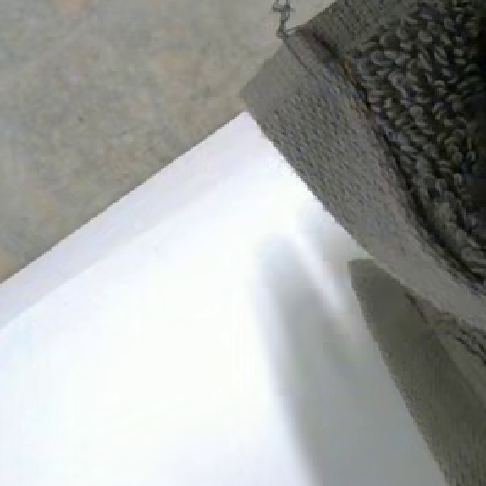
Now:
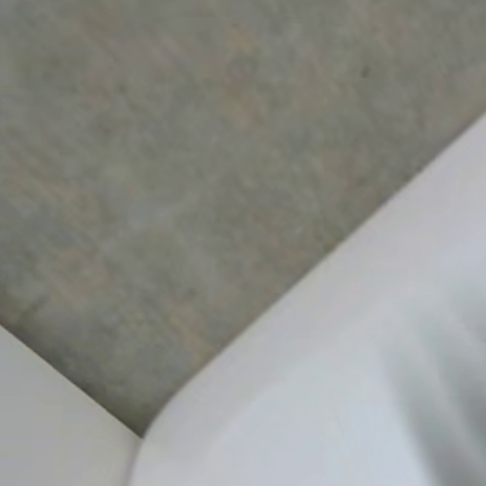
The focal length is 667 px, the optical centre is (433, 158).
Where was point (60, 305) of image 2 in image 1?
out of view
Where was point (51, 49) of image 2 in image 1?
out of view
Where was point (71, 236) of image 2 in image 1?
out of view
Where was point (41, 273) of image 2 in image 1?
out of view
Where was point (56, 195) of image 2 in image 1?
out of view
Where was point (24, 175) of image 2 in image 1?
out of view
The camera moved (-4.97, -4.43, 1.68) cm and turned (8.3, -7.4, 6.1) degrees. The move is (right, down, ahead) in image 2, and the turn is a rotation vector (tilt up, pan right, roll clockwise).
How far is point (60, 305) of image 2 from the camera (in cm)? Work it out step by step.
Same point in image 1: out of view, so can't triangulate
Depth by eye ≈ 55.2 cm
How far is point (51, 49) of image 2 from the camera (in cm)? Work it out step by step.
Same point in image 1: out of view, so can't triangulate
Depth by eye ≈ 51.8 cm
